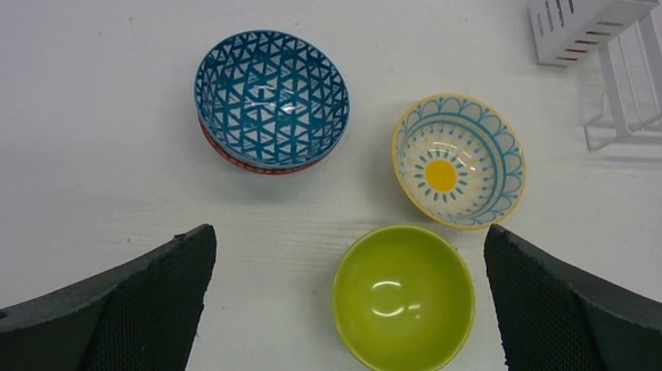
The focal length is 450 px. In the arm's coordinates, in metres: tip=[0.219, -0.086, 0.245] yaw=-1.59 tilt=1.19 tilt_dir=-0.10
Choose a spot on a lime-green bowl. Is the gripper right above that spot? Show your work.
Lime-green bowl: at (403, 288)
Going straight down, the gripper lands at: (296, 306)
Gap right in the image ≈ 0.087 m
Gap up in the image ≈ 0.015 m
Image right, in the arm's axes = (cos(yaw), sin(yaw)) = (cos(-1.59), sin(-1.59)) = (-0.019, -1.000)
Image up, in the arm's axes = (-sin(yaw), cos(yaw)) = (1.000, -0.019)
Move = gap right × image right + gap up × image up = 0.087 × (-0.019, -1.000) + 0.015 × (1.000, -0.019) = (0.013, -0.087) m
Target = tip + move = (0.219, -0.086) + (0.013, -0.087) = (0.232, -0.173) m
Length of the move = √(0.013² + (-0.087)²) = 0.088 m
Lined up (within 0.02 m)? 0.088 ≥ 0.02, so no
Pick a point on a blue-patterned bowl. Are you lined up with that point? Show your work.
Blue-patterned bowl: at (272, 100)
Going straight down, the gripper lands at: (296, 306)
Gap right in the image ≈ -0.032 m
Gap up in the image ≈ 0.170 m
Image right, in the arm's axes = (cos(yaw), sin(yaw)) = (cos(-1.59), sin(-1.59)) = (-0.019, -1.000)
Image up, in the arm's axes = (-sin(yaw), cos(yaw)) = (1.000, -0.019)
Move = gap right × image right + gap up × image up = -0.032 × (-0.019, -1.000) + 0.170 × (1.000, -0.019) = (0.171, 0.029) m
Target = tip + move = (0.219, -0.086) + (0.171, 0.029) = (0.390, -0.057) m
Length of the move = √(0.171² + 0.029²) = 0.173 m
Lined up (within 0.02 m)? 0.173 ≥ 0.02, so no
